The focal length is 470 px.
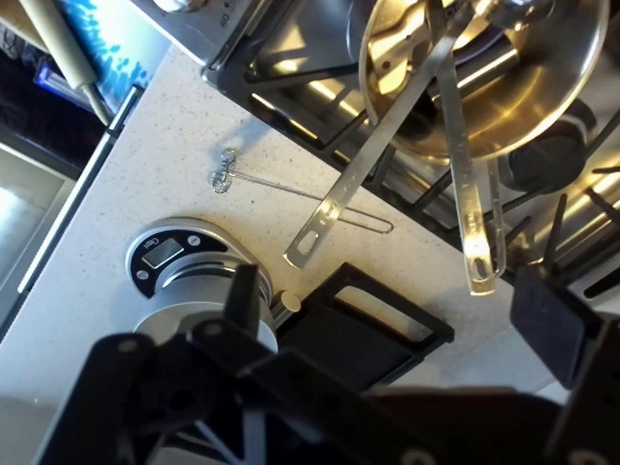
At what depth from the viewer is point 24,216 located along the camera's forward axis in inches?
48.78

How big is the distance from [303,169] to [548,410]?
48.0 centimetres

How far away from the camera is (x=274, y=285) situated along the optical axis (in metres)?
0.67

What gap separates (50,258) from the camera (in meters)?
0.60

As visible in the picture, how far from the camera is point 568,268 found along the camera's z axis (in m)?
0.63

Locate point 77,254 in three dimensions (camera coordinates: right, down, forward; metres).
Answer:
(-0.299, 0.028, 0.601)

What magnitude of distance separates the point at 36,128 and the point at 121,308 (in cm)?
81.6

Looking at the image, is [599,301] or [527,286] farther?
[599,301]

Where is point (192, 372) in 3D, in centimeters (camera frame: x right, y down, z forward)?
(-2.8, 3.3, 11.1)

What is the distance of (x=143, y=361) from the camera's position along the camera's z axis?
102 millimetres

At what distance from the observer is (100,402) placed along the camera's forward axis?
3.52 inches

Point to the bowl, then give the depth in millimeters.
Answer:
(163, 317), 588 millimeters

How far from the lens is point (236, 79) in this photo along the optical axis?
0.46 meters

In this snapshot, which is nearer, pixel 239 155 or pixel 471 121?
pixel 471 121

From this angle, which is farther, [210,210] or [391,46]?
[210,210]

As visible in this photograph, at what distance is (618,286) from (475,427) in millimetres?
623

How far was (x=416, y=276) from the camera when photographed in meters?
0.69

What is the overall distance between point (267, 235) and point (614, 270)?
0.44 meters
